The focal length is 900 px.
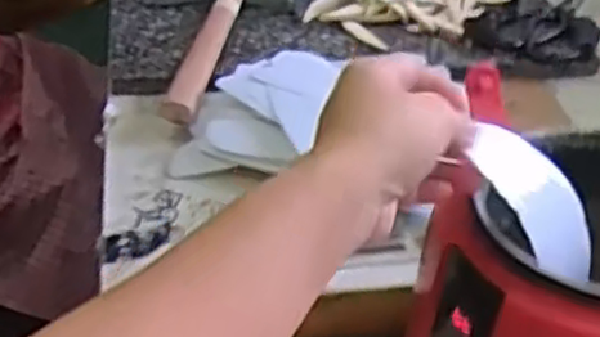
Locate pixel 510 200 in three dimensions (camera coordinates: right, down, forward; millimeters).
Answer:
(100, 15, 421)

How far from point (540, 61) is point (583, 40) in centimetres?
4.5

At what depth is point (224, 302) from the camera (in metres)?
0.295

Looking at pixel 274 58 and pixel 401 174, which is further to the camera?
pixel 274 58

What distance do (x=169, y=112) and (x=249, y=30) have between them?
18.4 centimetres

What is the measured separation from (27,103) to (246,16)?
32.7cm

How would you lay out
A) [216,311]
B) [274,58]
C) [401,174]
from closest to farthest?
[216,311] → [401,174] → [274,58]

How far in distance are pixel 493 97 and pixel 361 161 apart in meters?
0.209

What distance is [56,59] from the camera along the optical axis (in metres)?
1.229

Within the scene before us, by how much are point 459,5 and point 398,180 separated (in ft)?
1.942

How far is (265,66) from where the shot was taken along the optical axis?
0.757 metres

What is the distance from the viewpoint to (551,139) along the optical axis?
1.656 feet

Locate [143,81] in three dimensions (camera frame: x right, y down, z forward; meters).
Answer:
(-0.136, -0.076, 0.790)

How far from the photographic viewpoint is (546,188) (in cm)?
42.6

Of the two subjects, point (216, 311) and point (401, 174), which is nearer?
point (216, 311)

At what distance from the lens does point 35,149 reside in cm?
100.9

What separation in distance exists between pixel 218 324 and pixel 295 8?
64.3 centimetres

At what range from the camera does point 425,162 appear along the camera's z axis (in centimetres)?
36.9

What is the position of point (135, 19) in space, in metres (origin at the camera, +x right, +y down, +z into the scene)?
(-0.159, -0.145, 0.884)

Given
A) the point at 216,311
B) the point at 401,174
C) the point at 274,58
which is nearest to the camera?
the point at 216,311

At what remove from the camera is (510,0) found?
0.908 meters

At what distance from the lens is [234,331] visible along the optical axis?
0.983 ft
